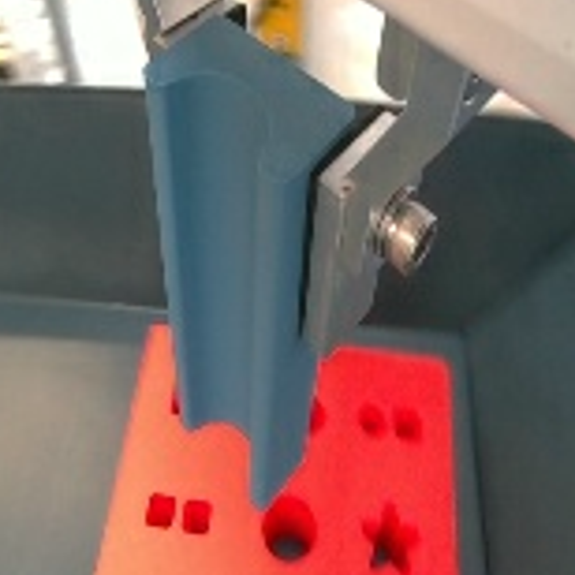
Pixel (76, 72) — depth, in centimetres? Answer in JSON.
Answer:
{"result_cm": 52.1}
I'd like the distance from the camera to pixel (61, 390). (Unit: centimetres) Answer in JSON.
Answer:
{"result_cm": 48.2}
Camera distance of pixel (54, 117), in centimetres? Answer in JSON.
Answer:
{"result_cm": 42.0}
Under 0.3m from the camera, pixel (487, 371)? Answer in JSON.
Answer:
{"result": false}
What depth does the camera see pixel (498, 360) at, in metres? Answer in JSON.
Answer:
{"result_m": 0.482}
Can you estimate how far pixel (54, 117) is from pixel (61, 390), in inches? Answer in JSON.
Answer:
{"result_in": 6.8}
